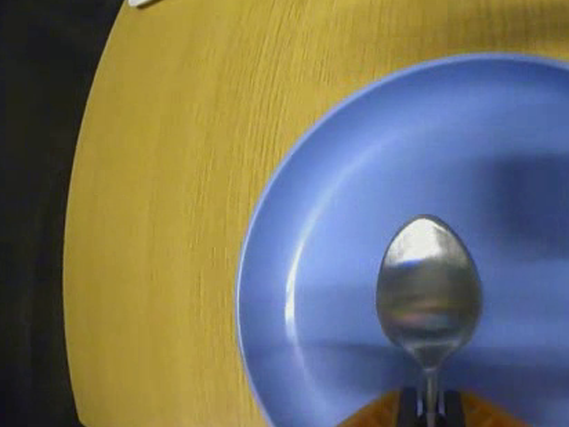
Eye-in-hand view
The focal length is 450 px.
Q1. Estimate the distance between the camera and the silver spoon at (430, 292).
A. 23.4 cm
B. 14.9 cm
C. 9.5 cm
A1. B

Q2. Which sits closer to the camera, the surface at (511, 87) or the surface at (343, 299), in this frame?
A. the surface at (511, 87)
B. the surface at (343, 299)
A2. A

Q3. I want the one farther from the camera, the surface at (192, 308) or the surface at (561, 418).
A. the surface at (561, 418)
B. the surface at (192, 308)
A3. B

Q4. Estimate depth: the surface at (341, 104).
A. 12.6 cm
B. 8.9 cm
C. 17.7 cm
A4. C

